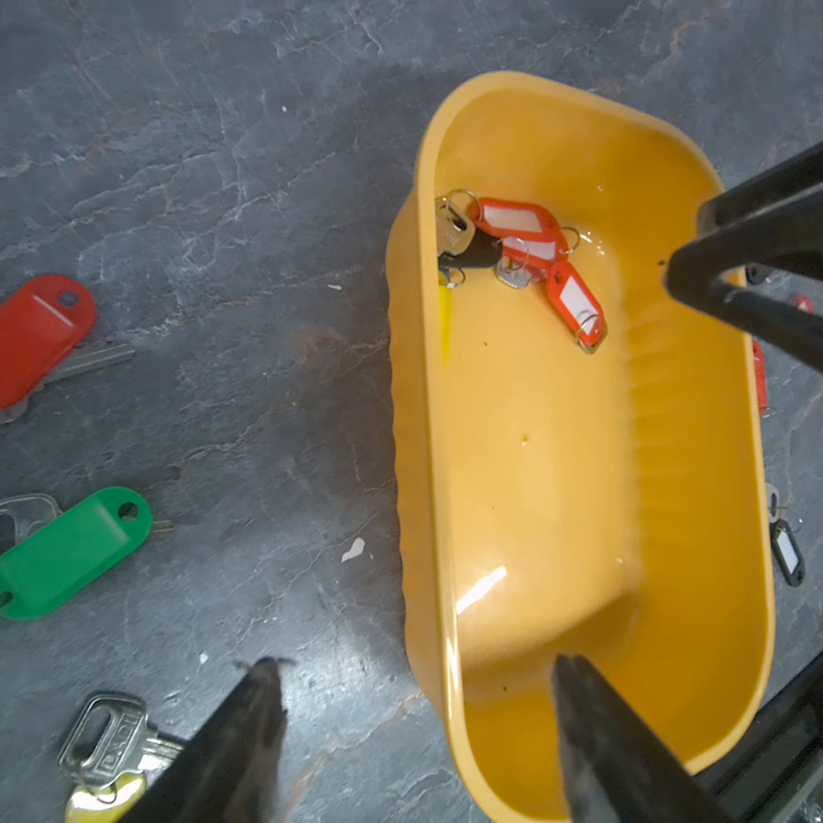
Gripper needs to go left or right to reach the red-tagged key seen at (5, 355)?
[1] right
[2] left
2
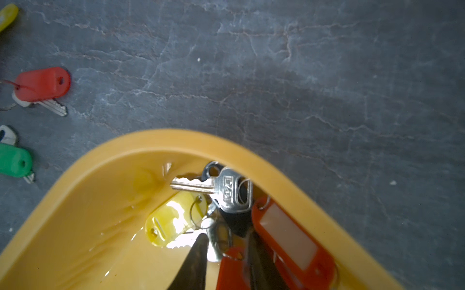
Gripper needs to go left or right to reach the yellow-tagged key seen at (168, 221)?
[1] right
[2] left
2
